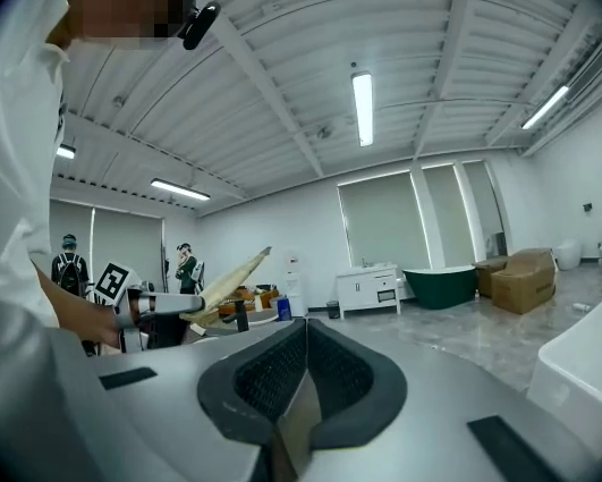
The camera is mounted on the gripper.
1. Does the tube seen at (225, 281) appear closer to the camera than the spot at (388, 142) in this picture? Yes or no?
Yes
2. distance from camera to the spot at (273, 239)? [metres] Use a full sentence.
Seen from the camera, the spot at (273, 239) lies at a depth of 3.802 metres.
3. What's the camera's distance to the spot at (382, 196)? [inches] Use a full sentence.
The camera is separated from the spot at (382, 196) by 123.2 inches.
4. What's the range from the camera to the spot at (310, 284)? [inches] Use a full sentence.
From the lens, the spot at (310, 284) is about 137.1 inches away.
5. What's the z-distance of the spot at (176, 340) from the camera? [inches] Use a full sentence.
The spot at (176, 340) lies at roughly 9.9 inches from the camera.
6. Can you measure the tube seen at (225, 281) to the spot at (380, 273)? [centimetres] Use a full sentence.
Between the tube seen at (225, 281) and the spot at (380, 273), the distance is 270.2 centimetres.
